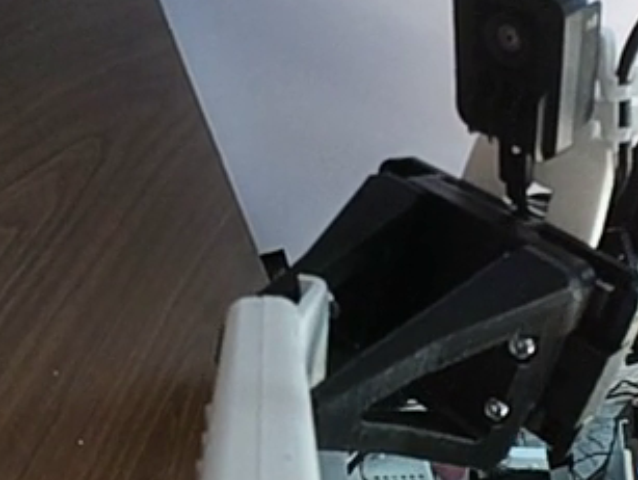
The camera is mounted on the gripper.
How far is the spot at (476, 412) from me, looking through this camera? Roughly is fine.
0.19 m
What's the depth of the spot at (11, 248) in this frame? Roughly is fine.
0.35 m
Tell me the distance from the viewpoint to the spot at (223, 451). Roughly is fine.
0.09 m
